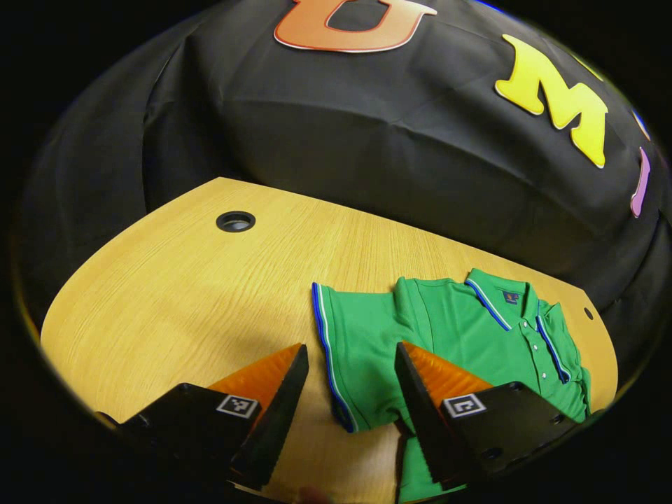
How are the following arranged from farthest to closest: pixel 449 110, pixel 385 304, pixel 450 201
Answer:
pixel 450 201
pixel 449 110
pixel 385 304

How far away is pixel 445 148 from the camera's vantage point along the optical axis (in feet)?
0.953

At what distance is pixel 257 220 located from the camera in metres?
0.287

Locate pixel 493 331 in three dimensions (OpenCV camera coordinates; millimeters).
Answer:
(176, 102, 192)

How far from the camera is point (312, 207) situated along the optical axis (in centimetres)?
34.9

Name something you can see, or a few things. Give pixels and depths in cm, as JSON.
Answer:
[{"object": "table", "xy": [191, 294], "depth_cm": 16.5}, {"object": "shirt", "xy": [463, 337], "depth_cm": 18.3}]

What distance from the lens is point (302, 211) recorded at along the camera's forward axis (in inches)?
13.00

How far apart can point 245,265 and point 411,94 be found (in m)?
0.356

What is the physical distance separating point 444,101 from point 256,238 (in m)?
0.359

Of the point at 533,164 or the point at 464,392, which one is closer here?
the point at 464,392

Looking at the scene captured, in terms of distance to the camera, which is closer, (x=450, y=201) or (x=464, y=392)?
(x=464, y=392)

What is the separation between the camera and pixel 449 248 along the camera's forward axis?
1.097ft

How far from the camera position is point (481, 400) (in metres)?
0.056

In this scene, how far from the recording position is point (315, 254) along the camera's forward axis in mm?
252

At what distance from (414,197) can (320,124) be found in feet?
0.690

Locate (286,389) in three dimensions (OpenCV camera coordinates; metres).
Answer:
(-0.027, 0.078, 0.091)

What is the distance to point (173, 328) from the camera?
0.134m

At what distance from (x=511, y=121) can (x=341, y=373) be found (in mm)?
458
